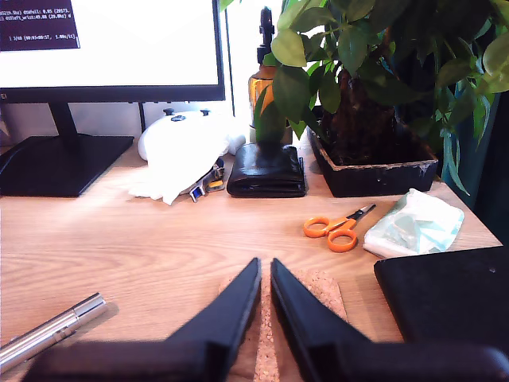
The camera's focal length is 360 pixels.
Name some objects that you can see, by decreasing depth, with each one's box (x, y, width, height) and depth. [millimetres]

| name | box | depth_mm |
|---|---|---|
| amber spray bottle | [248, 6, 28, 136] | 484 |
| white plastic packet | [129, 115, 100, 90] | 456 |
| black leather wallet | [227, 143, 78, 54] | 441 |
| computer monitor | [0, 0, 225, 197] | 405 |
| potted plant | [254, 0, 255, 192] | 373 |
| orange scissors | [303, 204, 72, 48] | 368 |
| white plastic packet | [363, 189, 101, 70] | 334 |
| black notebook | [375, 247, 134, 109] | 254 |
| silver metal pen | [0, 293, 107, 81] | 252 |

